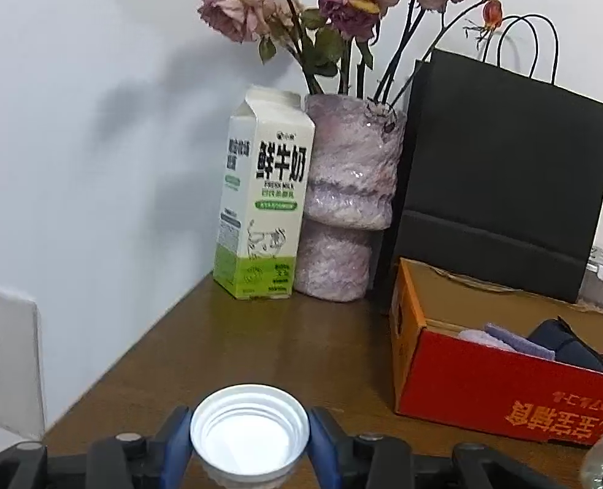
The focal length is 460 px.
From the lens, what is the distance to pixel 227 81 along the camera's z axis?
0.634 m

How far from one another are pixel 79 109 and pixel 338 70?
42.7 cm

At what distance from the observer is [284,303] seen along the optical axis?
52.5 cm

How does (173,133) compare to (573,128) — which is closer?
(573,128)

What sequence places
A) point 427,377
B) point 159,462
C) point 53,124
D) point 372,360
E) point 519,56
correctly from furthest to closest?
point 53,124 > point 519,56 > point 372,360 > point 427,377 > point 159,462

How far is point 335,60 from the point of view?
50.2cm

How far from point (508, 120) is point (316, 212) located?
10.26 inches

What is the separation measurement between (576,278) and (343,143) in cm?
33.9

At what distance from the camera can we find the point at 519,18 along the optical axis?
0.546 m

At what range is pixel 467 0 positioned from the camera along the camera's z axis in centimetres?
57.4

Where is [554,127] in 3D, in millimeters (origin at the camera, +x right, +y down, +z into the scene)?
(311, -151, 489)

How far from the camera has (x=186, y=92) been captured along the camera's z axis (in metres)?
0.642

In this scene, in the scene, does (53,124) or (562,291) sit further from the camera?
(53,124)

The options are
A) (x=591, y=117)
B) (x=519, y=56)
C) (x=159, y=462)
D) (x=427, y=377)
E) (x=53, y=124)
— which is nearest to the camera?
(x=159, y=462)

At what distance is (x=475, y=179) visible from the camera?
1.693ft

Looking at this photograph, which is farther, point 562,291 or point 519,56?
point 519,56

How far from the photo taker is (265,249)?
1.665ft

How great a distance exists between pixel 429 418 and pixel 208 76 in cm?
54.3

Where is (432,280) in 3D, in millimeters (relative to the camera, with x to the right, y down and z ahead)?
(155, 39, 527)

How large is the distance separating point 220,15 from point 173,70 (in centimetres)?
27.0

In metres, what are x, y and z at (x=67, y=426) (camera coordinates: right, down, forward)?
(-0.141, 0.108, 0.236)

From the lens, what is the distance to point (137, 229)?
69.0cm

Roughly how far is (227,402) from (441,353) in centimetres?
21.1
